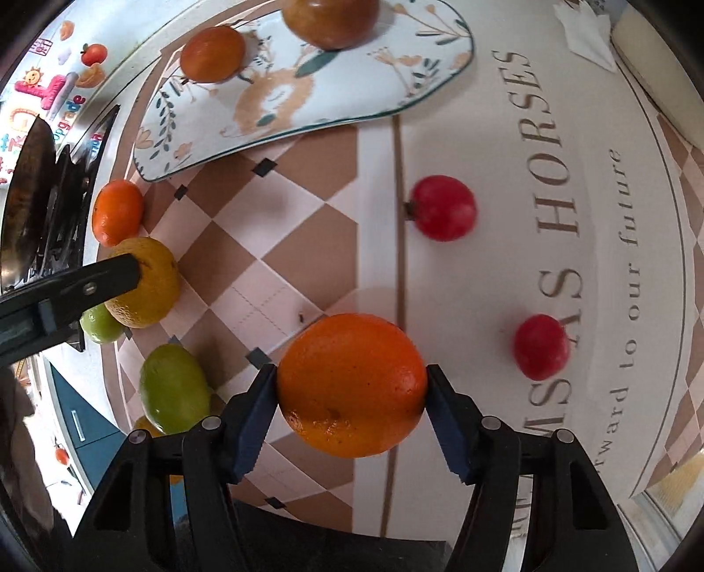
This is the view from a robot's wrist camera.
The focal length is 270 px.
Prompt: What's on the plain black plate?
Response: The plate is white with a painted pattern; it holds two round items.

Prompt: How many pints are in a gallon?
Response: There are eight pints in a gallon.

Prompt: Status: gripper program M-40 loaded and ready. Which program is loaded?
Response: Gripper program M-40 is loaded.

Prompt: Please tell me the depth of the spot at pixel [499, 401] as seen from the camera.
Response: Relative to the camera, the spot at pixel [499, 401] sits at a depth of 11.9 cm.

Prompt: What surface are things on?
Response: They are on a surface with a printed covering that has brown and pale diamonds and some lettering.

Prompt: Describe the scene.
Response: A black gripper is holding a round orange fruit above a patterned surface. Two small red round items lie to the right, and orange, yellow and green fruits are on the left. A decorated plate with two more round items is at the top.

